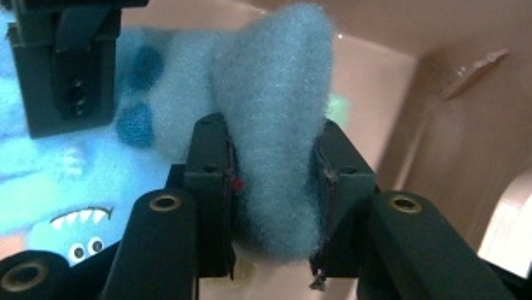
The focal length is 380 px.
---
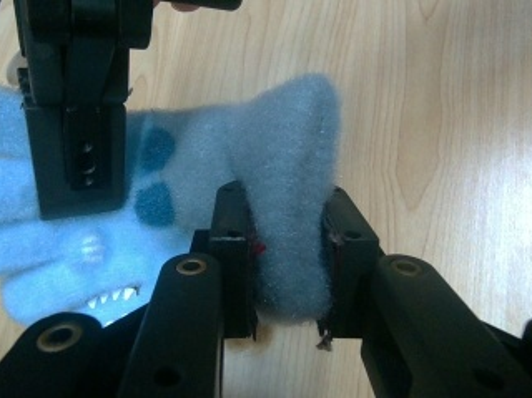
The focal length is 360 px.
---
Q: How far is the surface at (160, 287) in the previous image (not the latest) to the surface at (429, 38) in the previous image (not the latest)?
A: They're about 136 mm apart.
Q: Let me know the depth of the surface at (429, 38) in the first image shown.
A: Its depth is about 146 mm.
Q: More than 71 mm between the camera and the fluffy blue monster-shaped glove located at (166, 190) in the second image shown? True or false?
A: true
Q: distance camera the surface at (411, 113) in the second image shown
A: Depth: 223 mm.
